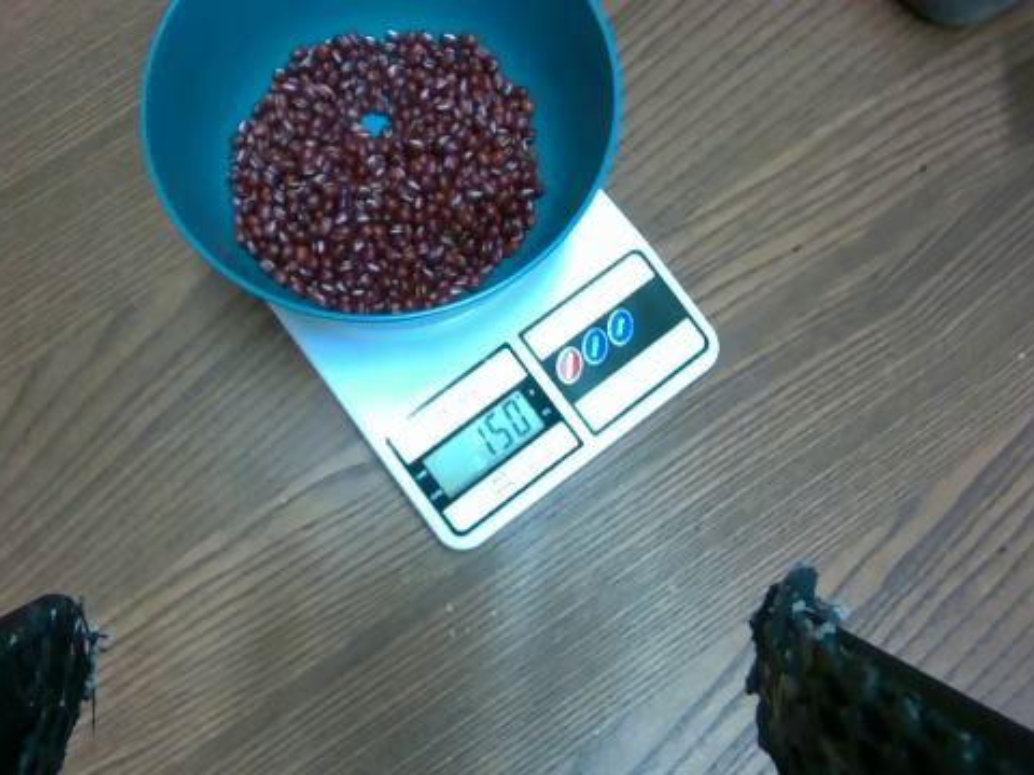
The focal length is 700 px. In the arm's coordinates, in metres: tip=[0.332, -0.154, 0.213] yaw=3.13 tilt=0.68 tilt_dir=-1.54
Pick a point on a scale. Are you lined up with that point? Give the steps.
Scale: at (599, 410)
Going straight down, the gripper lands at: (441, 575)
Offset right in the image ≈ 0.068 m
Offset up in the image ≈ 0.071 m
Image right, in the arm's axes = (cos(yaw), sin(yaw)) = (cos(3.13), sin(3.13)) = (-1.000, 0.012)
Image up, in the arm's axes = (-sin(yaw), cos(yaw)) = (-0.012, -1.000)
Move = offset right × image right + offset up × image up = 0.068 × (-1.000, 0.012) + 0.071 × (-0.012, -1.000) = (-0.069, -0.070) m
New position = tip + move = (0.332, -0.154) + (-0.069, -0.070) = (0.263, -0.224) m
Distance to move = √((-0.069)² + (-0.070)²) = 0.098 m
Lined up (within 0.02 m)? 0.098 ≥ 0.02, so no
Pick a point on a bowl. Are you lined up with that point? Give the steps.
Bowl: at (179, 151)
Going straight down, the gripper lands at: (441, 575)
Offset right in the image ≈ -0.097 m
Offset up in the image ≈ 0.155 m
Image right, in the arm's axes = (cos(yaw), sin(yaw)) = (cos(3.13), sin(3.13)) = (-1.000, 0.012)
Image up, in the arm's axes = (-sin(yaw), cos(yaw)) = (-0.012, -1.000)
Move = offset right × image right + offset up × image up = -0.097 × (-1.000, 0.012) + 0.155 × (-0.012, -1.000) = (0.095, -0.156) m
New position = tip + move = (0.332, -0.154) + (0.095, -0.156) = (0.427, -0.310) m
Distance to move = √(0.095² + (-0.156)²) = 0.183 m
Lined up (within 0.02 m)? 0.183 ≥ 0.02, so no
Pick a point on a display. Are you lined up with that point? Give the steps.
Display: at (496, 438)
Going straight down, the gripper lands at: (441, 575)
Offset right in the image ≈ 0.023 m
Offset up in the image ≈ 0.058 m
Image right, in the arm's axes = (cos(yaw), sin(yaw)) = (cos(3.13), sin(3.13)) = (-1.000, 0.012)
Image up, in the arm's axes = (-sin(yaw), cos(yaw)) = (-0.012, -1.000)
Move = offset right × image right + offset up × image up = 0.023 × (-1.000, 0.012) + 0.058 × (-0.012, -1.000) = (-0.024, -0.058) m
New position = tip + move = (0.332, -0.154) + (-0.024, -0.058) = (0.308, -0.212) m
Distance to move = √((-0.024)² + (-0.058)²) = 0.063 m
Lined up (within 0.02 m)? 0.063 ≥ 0.02, so no
